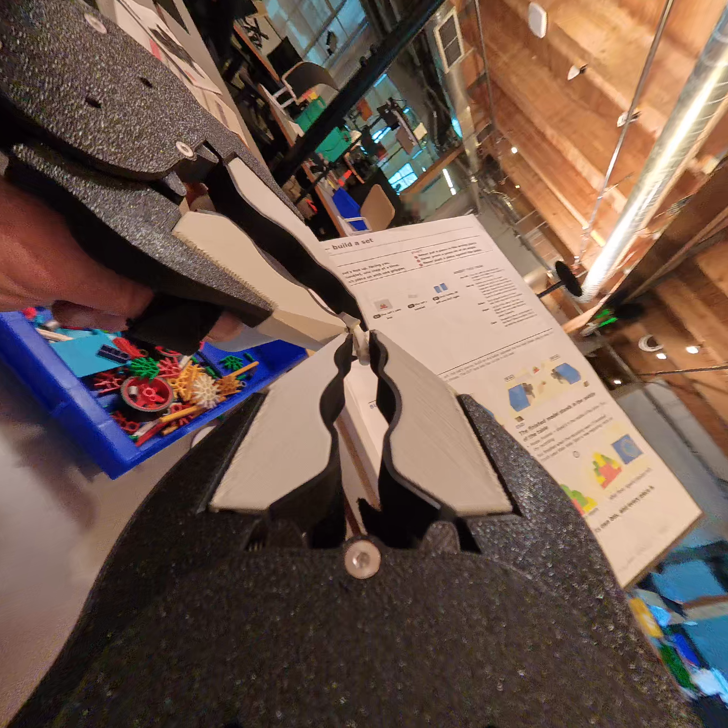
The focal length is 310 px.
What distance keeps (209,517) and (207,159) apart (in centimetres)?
12.9

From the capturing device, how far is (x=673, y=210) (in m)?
2.817

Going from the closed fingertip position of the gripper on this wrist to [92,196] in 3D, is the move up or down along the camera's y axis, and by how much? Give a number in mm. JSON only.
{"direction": "up", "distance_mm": 29}

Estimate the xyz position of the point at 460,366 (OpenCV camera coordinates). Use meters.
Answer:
(0.104, 0.003, 0.329)

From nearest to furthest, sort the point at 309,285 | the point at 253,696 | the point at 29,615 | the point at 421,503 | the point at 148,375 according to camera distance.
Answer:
1. the point at 253,696
2. the point at 421,503
3. the point at 309,285
4. the point at 29,615
5. the point at 148,375

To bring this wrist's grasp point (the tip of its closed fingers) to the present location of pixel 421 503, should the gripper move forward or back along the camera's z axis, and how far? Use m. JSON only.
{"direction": "back", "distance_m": 0.085}

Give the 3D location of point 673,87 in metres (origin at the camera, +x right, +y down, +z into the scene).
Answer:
(2.520, -2.251, 2.489)

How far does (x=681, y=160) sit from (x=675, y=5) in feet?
4.303

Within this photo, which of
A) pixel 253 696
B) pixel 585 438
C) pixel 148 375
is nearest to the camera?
pixel 253 696

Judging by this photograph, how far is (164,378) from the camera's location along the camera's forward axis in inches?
12.56

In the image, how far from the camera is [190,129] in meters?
0.114

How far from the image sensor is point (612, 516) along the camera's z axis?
0.289 m

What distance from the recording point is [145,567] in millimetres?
53

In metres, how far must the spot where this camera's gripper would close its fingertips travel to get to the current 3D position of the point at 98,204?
0.104

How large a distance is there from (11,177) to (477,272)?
40.1 cm

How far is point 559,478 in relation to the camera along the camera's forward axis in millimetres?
296

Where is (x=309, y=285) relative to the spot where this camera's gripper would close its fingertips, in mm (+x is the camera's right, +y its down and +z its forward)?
(-29, -26, 6)

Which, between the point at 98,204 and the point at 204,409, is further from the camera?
the point at 204,409

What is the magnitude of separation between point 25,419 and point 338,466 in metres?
0.294

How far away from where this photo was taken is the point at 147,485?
0.890 feet

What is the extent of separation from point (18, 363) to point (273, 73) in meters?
4.546

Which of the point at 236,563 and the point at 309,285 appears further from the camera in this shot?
the point at 309,285

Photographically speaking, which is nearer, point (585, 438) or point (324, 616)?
point (324, 616)

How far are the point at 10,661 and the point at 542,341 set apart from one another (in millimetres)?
496

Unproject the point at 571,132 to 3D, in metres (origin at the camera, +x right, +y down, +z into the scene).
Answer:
(2.672, -2.969, 3.924)

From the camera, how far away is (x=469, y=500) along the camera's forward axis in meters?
0.065

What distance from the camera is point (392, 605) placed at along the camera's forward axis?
0.151ft
